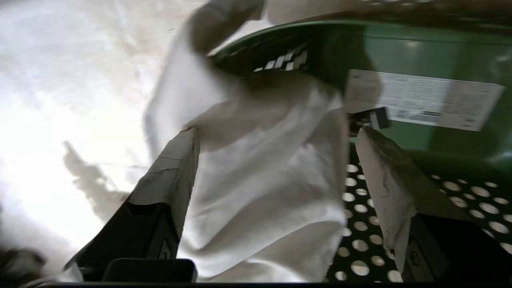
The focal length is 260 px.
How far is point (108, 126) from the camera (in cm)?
60.7
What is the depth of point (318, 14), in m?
0.351
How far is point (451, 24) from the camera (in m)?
0.325
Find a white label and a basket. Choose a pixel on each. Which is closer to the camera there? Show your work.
White label: pixel (420, 100), depth ≈ 38.6 cm
Basket: pixel (436, 47), depth ≈ 34.4 cm
Depths: 34.4 < 38.6
Closer: basket
